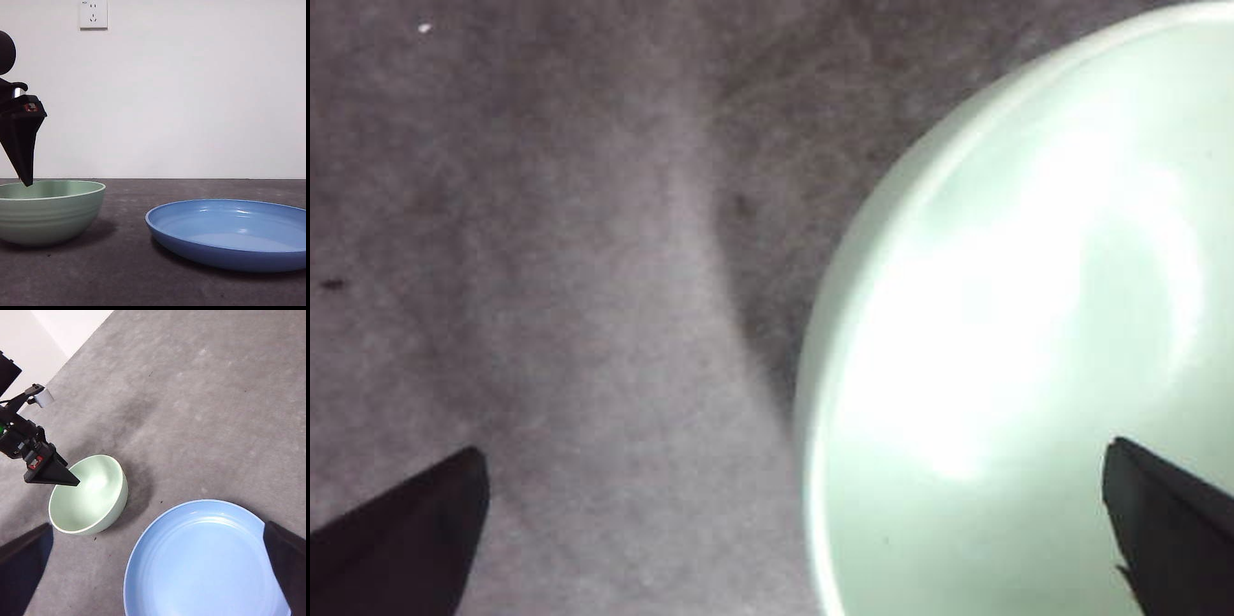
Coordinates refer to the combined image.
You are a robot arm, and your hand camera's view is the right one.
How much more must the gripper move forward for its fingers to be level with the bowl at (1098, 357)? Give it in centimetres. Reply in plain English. Around 6cm forward.
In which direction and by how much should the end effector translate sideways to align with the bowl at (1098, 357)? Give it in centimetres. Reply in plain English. About 6cm to the right.
